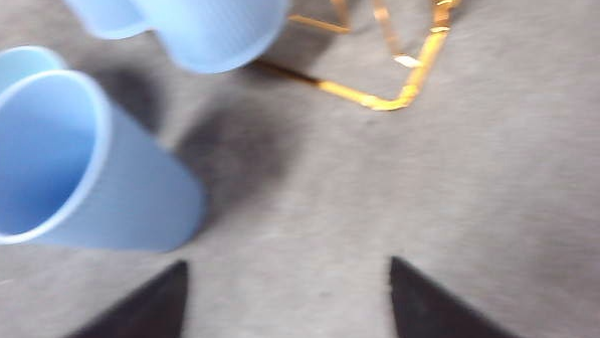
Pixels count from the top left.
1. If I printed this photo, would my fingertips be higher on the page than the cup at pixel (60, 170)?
no
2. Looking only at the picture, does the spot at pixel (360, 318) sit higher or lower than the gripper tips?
lower
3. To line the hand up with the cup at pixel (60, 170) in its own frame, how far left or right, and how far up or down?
5.2 inches to the left and 1.1 inches down
